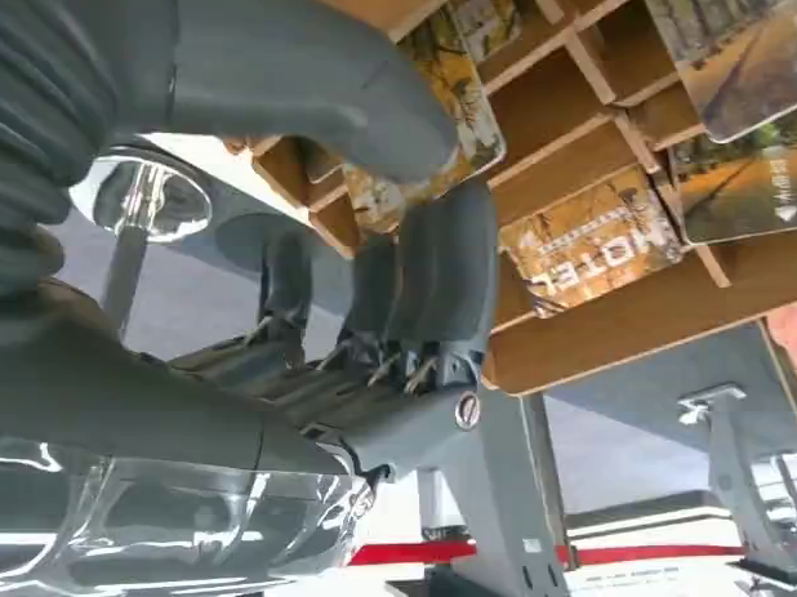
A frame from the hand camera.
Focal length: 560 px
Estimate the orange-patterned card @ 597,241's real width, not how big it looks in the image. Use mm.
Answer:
about 36 mm
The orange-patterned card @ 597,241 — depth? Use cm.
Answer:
about 19.7 cm
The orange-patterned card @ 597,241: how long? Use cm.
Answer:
about 5.4 cm
